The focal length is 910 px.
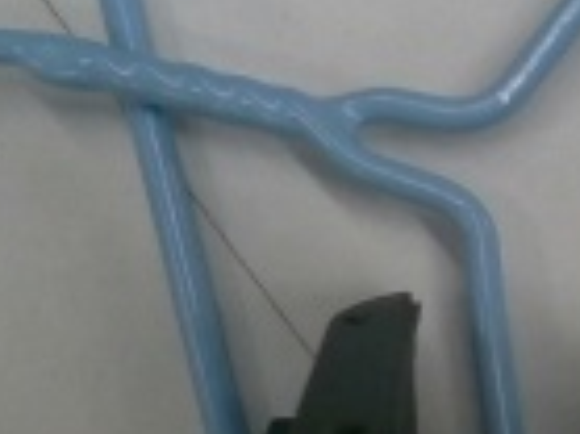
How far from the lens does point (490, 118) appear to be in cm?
11.0

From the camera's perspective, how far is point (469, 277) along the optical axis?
0.11m

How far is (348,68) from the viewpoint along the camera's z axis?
11.6cm

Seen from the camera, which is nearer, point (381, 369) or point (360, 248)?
point (381, 369)

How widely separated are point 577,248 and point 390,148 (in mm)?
26

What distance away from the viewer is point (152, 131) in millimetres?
117

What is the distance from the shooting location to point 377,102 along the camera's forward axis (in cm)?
11.1

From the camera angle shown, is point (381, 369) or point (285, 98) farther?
point (285, 98)

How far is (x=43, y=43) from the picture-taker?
117 millimetres

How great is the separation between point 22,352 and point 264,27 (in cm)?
5.0

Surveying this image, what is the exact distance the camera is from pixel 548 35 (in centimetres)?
11.0

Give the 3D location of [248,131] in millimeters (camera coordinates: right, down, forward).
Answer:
(-5, -10, 117)

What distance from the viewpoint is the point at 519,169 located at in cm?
11.0

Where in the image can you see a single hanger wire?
(494,344)

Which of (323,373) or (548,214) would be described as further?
(548,214)

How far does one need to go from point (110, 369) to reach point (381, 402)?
0.05 meters

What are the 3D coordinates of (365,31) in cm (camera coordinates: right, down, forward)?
(1.0, -2.3, 11.6)
